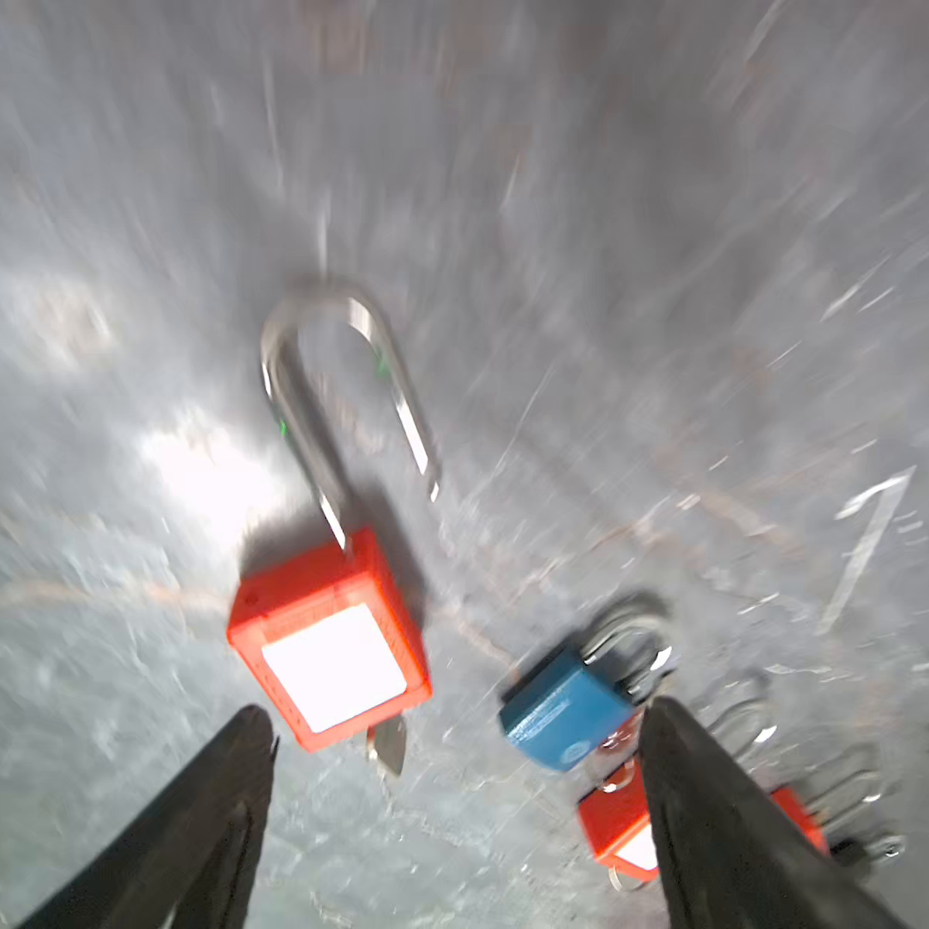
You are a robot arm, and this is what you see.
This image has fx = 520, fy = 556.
Question: remaining end effector advance to the white label at (331,643)?
Answer: Approximately 36mm.

Question: How far ahead of your fingertips is the small silver key at (389,744), counting only the way the gripper faces?
Answer: Approximately 51mm.

Question: Relative to the gripper, how far over to the left or right is the small silver key at (389,744)?
Answer: 21mm left.

Question: For alignment with the white label at (331,643), would you move the gripper left or right?
Answer: Left.

